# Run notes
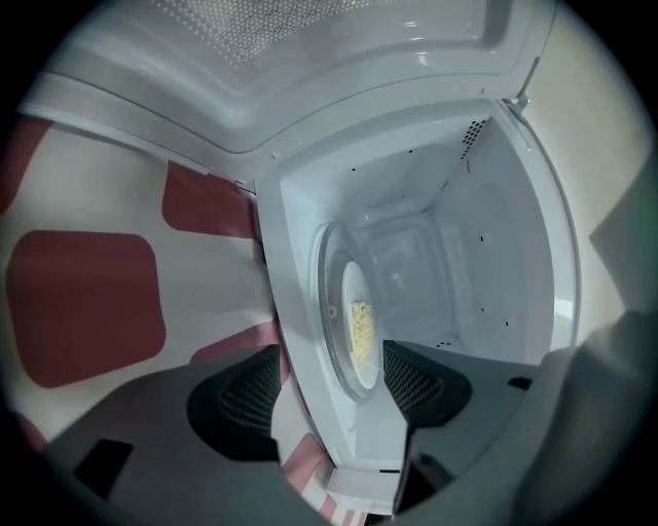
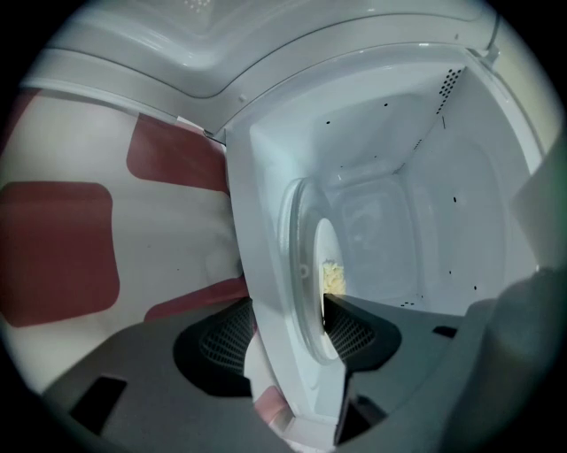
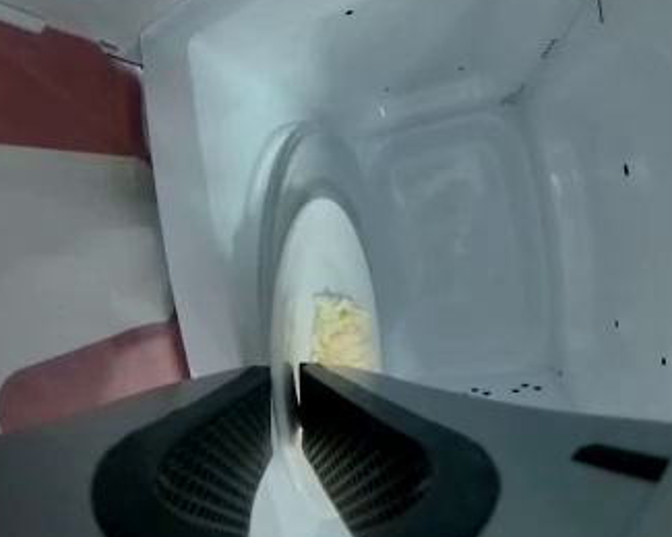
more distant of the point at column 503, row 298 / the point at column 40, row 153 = The point at column 503, row 298
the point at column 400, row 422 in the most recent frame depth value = 2.9 in
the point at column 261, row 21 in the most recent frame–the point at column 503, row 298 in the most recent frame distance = 13.0 in
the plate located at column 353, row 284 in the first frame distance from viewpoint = 6.8 in
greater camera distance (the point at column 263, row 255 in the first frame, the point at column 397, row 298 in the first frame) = The point at column 397, row 298 in the first frame
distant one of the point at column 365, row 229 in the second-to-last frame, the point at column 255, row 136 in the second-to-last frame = The point at column 365, row 229 in the second-to-last frame
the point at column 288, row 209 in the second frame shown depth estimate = 4.1 in
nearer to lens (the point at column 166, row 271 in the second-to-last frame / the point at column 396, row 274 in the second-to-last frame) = The point at column 166, row 271 in the second-to-last frame
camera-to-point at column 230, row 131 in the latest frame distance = 4.4 in
